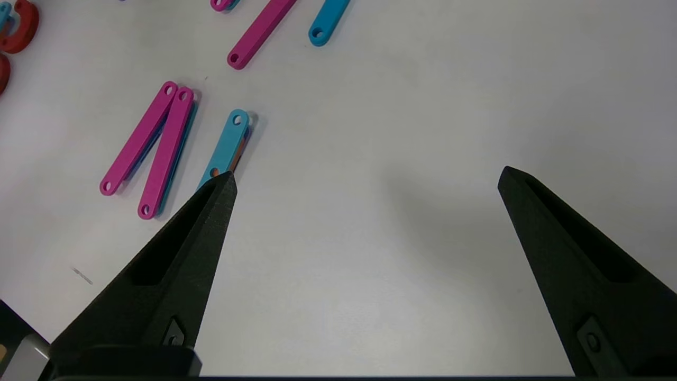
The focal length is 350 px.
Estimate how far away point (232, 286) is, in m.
0.29
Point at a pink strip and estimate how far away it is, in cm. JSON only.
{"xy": [146, 127], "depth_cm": 33.1}
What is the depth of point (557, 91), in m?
0.24
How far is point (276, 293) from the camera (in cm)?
27.3
